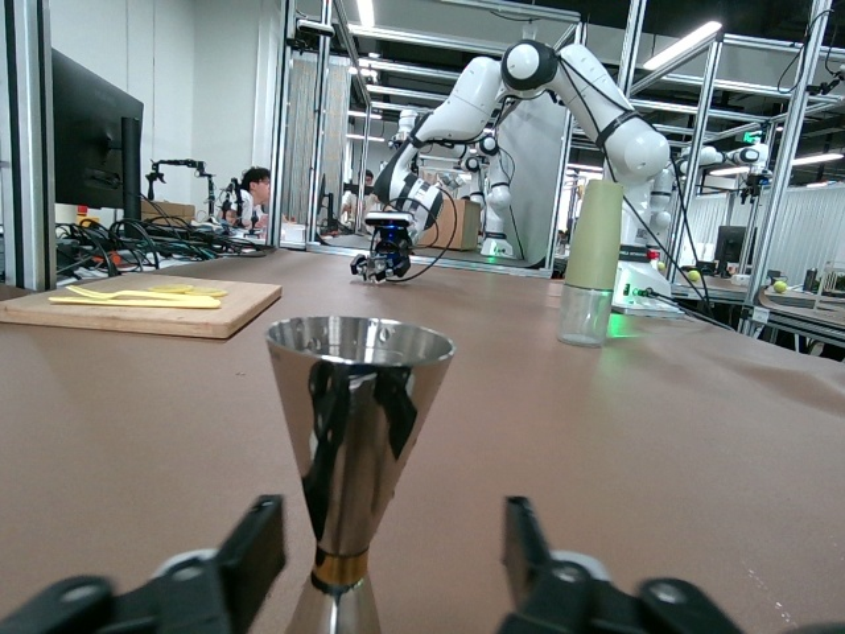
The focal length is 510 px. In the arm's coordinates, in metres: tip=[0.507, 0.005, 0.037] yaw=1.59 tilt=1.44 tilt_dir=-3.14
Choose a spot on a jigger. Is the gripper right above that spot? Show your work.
Jigger: pixel (359, 379)
Where the gripper would land: (394, 516)
Error right in the picture ≈ -0.010 m
Error up in the picture ≈ -0.044 m (measured in the arm's xy plane; from this camera angle, the point appears above the landing spot)
Picture right, in the arm's axes = (cos(yaw), sin(yaw)) = (cos(1.59), sin(1.59)) = (-0.019, 1.000)
Picture up, in the arm's axes = (-sin(yaw), cos(yaw)) = (-1.000, -0.019)
Move = error right × picture right + error up × picture up = -0.010 × (-0.019, 1.000) + (-0.044) × (-1.000, -0.019) = (0.044, -0.009) m
New position = tip + move = (0.507, 0.005) + (0.044, -0.009) = (0.551, -0.004) m
Distance to move = √(0.044² + (-0.009)²) = 0.045 m
Lined up (within 0.02 m)? 0.045 ≥ 0.02, so no
